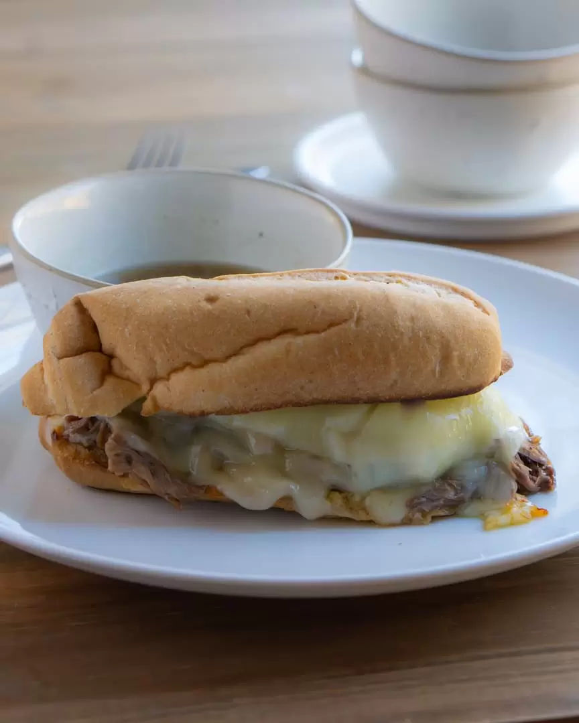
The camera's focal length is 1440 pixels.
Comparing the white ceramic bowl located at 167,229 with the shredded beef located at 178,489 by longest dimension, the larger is the shredded beef.
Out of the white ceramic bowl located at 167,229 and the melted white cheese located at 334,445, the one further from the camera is the white ceramic bowl.
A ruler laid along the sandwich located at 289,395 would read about 0.16 m.
